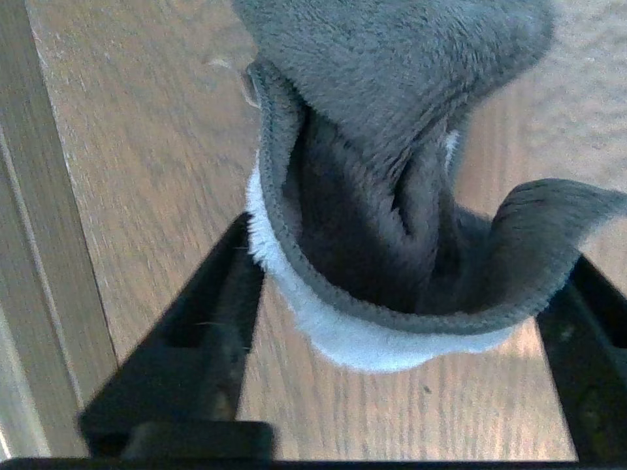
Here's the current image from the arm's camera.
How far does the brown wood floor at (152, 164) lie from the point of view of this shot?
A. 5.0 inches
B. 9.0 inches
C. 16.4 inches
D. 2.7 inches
B
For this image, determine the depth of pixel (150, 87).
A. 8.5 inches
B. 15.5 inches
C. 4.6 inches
A
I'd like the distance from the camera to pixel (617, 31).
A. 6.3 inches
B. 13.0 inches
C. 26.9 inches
A
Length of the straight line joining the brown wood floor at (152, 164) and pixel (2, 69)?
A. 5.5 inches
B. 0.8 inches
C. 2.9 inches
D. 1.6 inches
C
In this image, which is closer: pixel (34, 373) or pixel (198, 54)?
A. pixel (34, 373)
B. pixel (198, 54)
B
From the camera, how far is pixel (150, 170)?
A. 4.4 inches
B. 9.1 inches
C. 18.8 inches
B
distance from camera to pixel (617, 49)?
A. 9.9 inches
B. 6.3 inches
B
